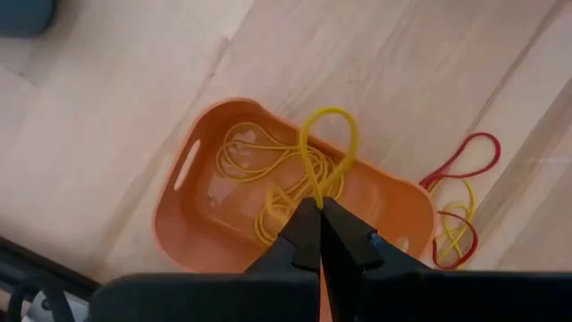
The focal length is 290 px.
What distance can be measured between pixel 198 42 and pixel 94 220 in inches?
5.97

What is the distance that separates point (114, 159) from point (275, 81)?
0.130m

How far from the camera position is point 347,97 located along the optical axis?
218mm

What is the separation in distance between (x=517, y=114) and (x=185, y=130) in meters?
0.263

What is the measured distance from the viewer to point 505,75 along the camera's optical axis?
227 mm

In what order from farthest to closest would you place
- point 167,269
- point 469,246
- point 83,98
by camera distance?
1. point 469,246
2. point 167,269
3. point 83,98

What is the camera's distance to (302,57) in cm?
21.1

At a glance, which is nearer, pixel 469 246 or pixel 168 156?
pixel 168 156

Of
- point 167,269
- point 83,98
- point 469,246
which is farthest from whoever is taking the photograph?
point 469,246

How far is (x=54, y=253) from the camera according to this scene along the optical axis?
21.4 cm

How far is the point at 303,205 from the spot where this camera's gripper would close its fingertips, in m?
0.015

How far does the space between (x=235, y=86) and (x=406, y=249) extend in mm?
161

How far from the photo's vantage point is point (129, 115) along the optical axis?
0.205m

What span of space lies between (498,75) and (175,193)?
0.257m

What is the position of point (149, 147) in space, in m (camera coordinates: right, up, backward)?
(-0.101, 0.012, -0.210)

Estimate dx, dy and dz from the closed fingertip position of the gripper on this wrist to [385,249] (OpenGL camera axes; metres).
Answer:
(0.012, 0.000, 0.043)

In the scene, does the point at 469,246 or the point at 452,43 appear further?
the point at 469,246

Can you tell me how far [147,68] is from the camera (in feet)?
0.663

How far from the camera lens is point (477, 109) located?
22.9 centimetres

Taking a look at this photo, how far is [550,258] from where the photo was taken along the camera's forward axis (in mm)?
254

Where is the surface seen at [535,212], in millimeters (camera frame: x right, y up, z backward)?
(213, -42, -247)

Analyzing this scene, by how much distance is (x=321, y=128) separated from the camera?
0.219 m

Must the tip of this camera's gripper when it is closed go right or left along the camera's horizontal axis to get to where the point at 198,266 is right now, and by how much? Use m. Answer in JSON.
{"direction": "left", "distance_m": 0.063}

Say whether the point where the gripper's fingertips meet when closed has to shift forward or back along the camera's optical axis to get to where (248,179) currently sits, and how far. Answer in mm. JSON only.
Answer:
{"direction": "forward", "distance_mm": 105}

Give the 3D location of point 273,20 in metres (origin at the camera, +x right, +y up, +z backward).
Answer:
(-0.010, 0.102, -0.205)

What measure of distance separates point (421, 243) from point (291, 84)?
13.8cm

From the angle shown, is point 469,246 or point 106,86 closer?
point 106,86
